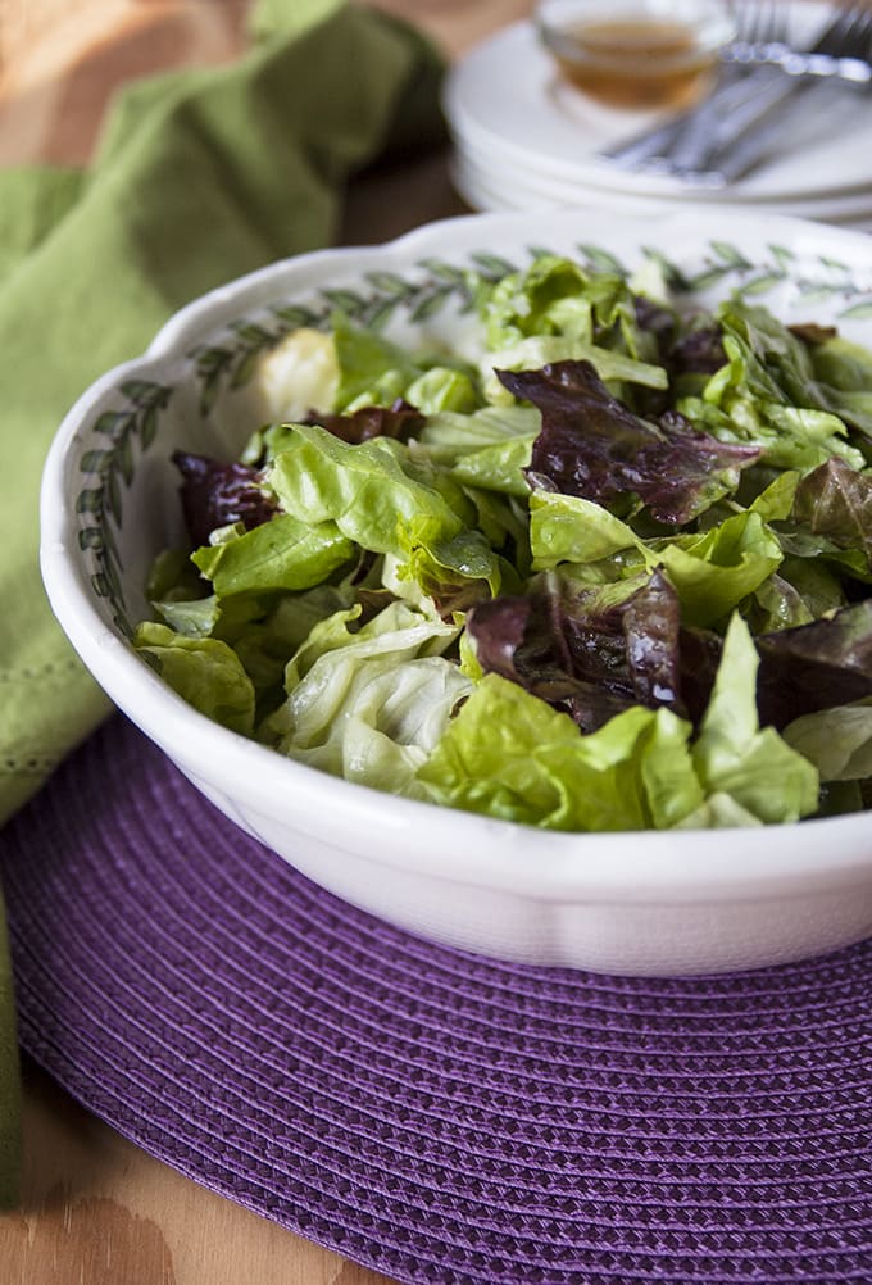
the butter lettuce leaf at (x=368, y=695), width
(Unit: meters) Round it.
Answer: 0.05
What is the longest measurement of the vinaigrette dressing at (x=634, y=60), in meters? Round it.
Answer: 0.06
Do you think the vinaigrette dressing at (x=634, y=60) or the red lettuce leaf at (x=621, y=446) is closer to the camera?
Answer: red lettuce leaf
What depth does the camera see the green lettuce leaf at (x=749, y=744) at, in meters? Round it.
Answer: 0.44
